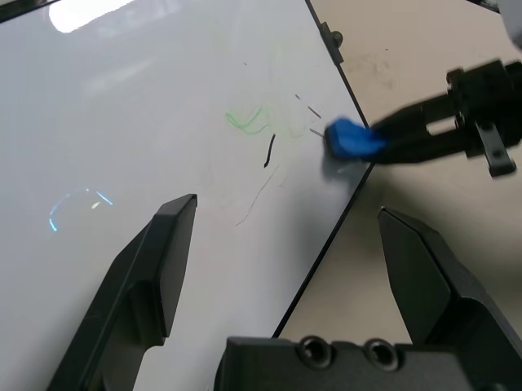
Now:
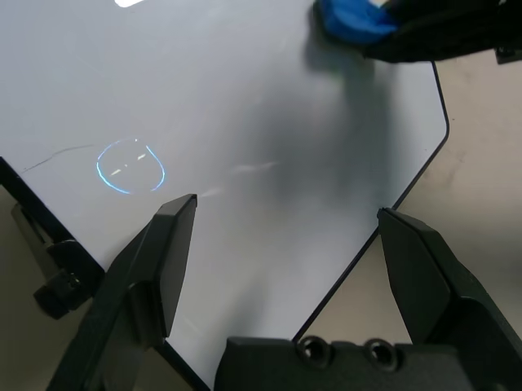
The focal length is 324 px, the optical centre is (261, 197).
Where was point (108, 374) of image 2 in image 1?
on the gripper
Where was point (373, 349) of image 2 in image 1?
on the gripper
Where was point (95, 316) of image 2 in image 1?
on the gripper
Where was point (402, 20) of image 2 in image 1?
moved
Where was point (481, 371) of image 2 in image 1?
on the gripper
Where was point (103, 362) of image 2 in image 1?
on the gripper
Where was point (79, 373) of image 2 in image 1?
on the gripper
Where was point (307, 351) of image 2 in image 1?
on the gripper
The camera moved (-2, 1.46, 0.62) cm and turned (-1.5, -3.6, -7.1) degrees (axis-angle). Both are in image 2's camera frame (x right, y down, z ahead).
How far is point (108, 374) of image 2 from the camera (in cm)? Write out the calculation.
Same point in image 1: it moves with the camera, so can't triangulate
Depth: about 6.3 cm
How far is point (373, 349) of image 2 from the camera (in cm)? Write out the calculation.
Same point in image 1: it moves with the camera, so can't triangulate
Depth: about 6.2 cm
